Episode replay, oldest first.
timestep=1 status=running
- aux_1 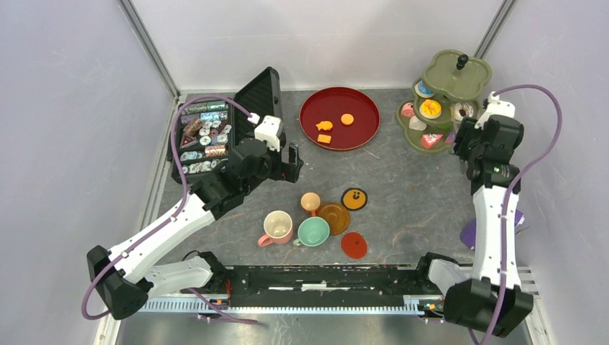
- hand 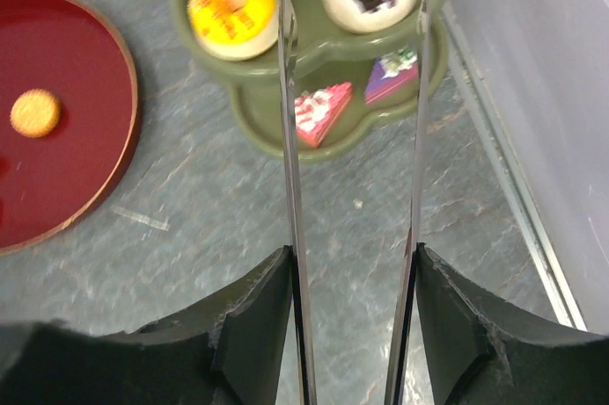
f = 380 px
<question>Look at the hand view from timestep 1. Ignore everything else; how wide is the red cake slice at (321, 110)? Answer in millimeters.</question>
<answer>42</answer>
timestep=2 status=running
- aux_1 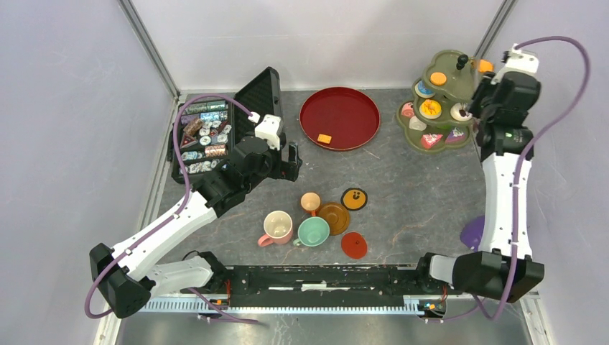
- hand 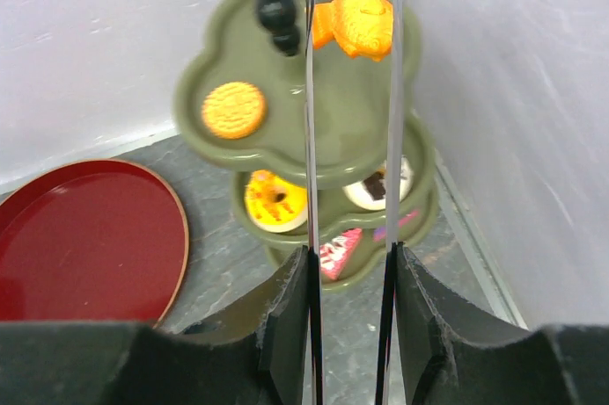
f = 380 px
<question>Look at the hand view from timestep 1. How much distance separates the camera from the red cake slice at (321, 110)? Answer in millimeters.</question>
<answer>377</answer>
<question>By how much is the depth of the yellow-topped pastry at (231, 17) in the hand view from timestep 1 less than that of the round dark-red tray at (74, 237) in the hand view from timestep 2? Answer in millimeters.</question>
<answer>262</answer>
